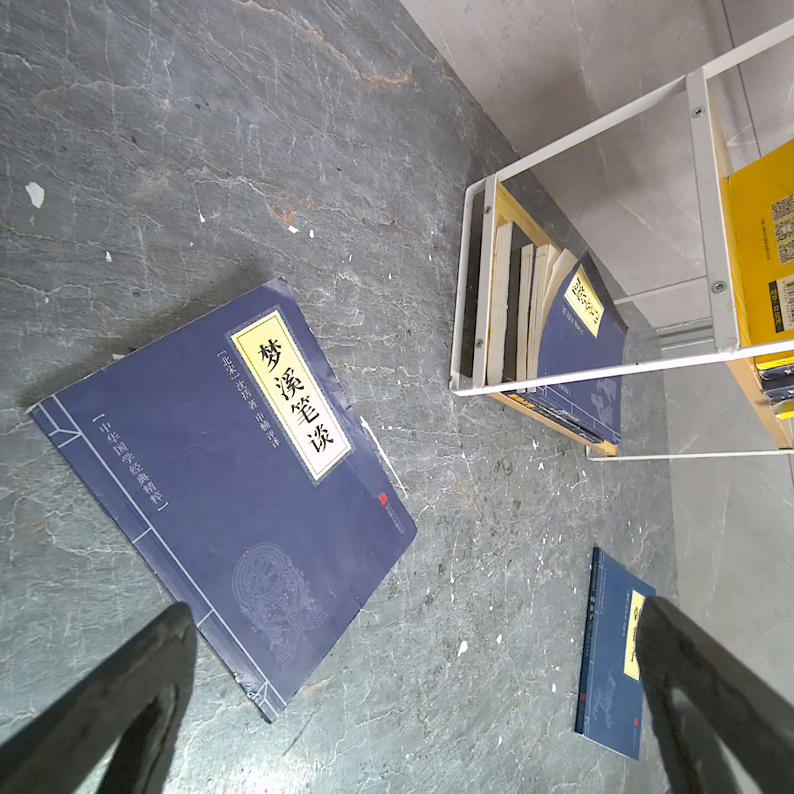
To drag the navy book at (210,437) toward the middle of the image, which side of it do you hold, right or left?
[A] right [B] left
A
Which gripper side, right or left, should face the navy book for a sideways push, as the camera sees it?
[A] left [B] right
A
